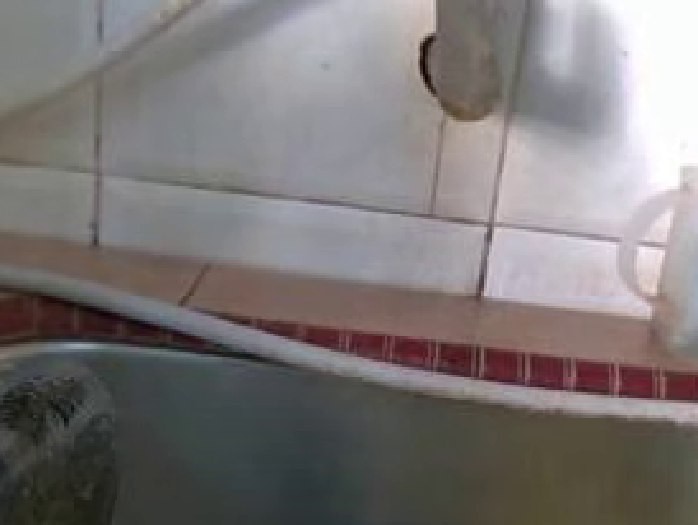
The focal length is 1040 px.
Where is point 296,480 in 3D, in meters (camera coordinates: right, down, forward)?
(-0.022, 0.093, 0.432)

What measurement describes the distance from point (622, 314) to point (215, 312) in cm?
19.5

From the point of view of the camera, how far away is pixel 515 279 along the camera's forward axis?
495 mm

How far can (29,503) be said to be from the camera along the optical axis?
77 mm

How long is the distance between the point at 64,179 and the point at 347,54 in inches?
5.85

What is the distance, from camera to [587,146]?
1.562ft

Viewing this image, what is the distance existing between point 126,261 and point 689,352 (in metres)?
0.261

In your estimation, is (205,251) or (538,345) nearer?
(538,345)

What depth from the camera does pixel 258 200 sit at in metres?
0.493

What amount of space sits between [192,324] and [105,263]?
3.10 inches

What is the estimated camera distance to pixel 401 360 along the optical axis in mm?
421

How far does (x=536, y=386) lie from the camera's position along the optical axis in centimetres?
41.7

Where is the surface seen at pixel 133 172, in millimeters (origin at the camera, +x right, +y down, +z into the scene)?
(-102, -43, 494)

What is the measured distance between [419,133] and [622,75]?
96 mm

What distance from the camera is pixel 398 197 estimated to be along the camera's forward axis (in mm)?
490

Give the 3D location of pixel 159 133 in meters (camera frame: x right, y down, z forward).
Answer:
(-0.089, -0.060, 0.488)

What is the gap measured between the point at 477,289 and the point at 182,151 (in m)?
0.157

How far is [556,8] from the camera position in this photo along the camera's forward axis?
1.507ft

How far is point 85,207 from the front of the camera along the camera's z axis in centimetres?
50.0
